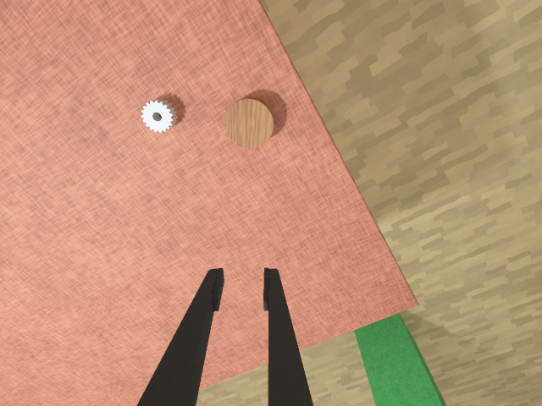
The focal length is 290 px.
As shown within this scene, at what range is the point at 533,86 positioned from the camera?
1082 millimetres

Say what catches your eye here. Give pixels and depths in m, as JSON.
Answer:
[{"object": "gear", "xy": [155, 117], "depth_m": 0.354}, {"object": "cylinder", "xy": [249, 123], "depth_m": 0.343}]

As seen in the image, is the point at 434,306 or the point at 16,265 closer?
the point at 16,265

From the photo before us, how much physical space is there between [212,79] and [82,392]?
2.278ft

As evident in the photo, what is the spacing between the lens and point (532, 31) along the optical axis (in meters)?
1.006

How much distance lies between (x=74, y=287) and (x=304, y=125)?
0.457 metres

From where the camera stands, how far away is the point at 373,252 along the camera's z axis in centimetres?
44.9

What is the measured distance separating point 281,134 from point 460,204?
1.241 meters

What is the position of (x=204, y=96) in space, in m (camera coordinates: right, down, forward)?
(-0.080, -0.129, 0.354)

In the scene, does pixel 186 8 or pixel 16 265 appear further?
pixel 16 265

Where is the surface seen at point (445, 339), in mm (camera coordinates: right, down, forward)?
(996, 779, 1672)

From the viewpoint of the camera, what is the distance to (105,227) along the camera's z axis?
0.438 meters

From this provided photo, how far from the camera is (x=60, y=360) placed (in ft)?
1.884

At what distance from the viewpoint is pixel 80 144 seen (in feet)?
1.255

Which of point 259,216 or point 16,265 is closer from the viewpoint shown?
point 259,216

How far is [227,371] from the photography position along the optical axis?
580 millimetres

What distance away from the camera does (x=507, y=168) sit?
1222 mm

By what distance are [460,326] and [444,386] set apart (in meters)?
0.536
